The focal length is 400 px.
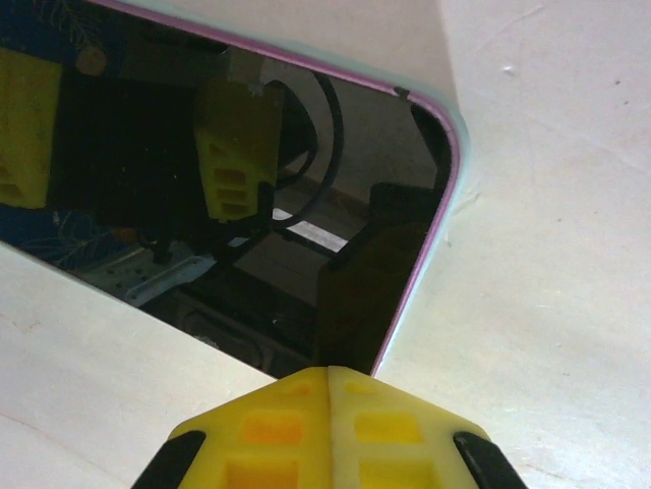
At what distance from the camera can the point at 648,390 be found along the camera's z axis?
0.08 meters

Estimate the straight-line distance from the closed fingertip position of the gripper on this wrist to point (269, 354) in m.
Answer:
0.02

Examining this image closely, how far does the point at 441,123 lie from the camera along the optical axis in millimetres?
77

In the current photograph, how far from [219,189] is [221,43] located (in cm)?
3.0

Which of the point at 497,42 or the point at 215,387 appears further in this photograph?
the point at 215,387

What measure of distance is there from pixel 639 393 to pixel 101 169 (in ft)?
0.43

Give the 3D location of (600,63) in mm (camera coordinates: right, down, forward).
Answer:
(47, -31, 67)

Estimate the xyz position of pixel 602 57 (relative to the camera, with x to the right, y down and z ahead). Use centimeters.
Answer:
(4.7, -3.2, 6.7)

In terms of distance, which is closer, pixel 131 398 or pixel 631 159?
pixel 631 159

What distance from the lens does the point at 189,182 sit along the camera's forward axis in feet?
0.30

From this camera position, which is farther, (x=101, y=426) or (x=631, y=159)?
(x=101, y=426)

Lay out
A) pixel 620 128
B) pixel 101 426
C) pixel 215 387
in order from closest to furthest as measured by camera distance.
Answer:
pixel 620 128 → pixel 215 387 → pixel 101 426

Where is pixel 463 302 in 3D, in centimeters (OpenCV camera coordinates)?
(3.1, 1.3, 8.8)

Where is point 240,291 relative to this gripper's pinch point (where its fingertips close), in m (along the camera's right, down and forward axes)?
(-0.022, -0.022, 0.005)

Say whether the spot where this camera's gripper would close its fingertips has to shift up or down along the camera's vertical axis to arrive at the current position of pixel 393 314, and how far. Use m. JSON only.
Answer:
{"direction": "up", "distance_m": 0.018}

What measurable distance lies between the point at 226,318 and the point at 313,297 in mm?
25

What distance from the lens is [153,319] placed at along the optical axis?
0.11 m

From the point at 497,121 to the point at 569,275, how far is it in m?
0.03

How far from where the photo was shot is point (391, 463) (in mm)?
60

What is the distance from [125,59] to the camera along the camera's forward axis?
88 millimetres

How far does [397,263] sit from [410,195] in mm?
15

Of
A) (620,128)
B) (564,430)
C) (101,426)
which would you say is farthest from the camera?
(101,426)

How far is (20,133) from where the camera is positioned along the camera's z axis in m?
0.10

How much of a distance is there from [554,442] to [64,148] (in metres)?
0.14

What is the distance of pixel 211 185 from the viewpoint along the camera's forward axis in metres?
0.09

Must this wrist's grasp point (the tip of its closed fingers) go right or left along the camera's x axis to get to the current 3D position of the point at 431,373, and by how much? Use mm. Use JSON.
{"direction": "right", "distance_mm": 25}

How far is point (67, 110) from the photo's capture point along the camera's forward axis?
0.10m
